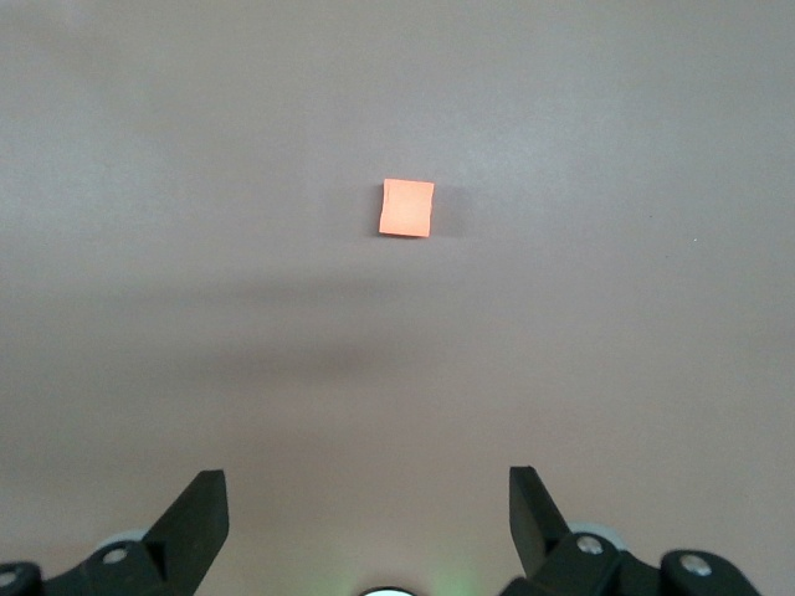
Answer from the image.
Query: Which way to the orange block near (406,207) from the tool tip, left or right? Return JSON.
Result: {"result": "right"}
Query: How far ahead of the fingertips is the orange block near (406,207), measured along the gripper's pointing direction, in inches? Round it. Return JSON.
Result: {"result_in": 17}
